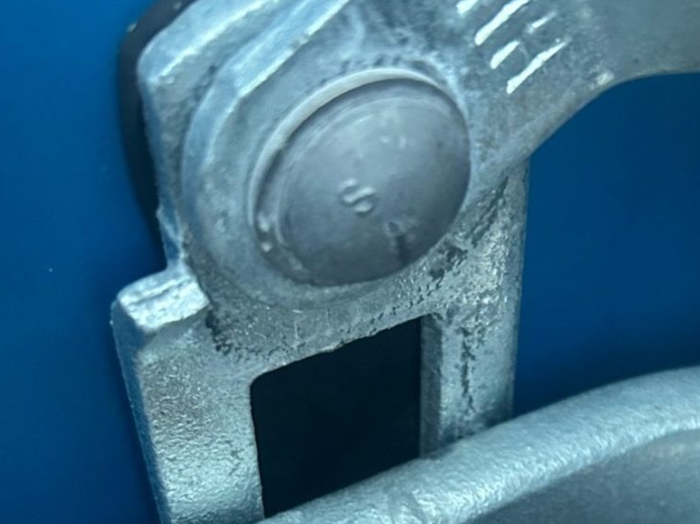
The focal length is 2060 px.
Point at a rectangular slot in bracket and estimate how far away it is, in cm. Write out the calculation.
Position in the image: (338, 417)
Edges: (262, 481), (420, 348)
Size in the image = √((420 − 262)² + (481 − 348)²) = 207 px
True size ≈ 2.8 cm
Distance = focal length × true size / size in the image = 2060 × 2.8 / 207 = 27.9 cm
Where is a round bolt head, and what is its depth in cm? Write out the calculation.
Position in the image: (364, 182)
Edges: (272, 262), (453, 103)
Size in the image = √((453 − 272)² + (262 − 103)²) = 241 px
True size ≈ 2.7 cm
Distance = focal length × true size / size in the image = 2060 × 2.7 / 241 = 23.1 cm
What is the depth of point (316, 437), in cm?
28.0
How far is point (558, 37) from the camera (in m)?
0.241
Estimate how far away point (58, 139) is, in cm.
24.0
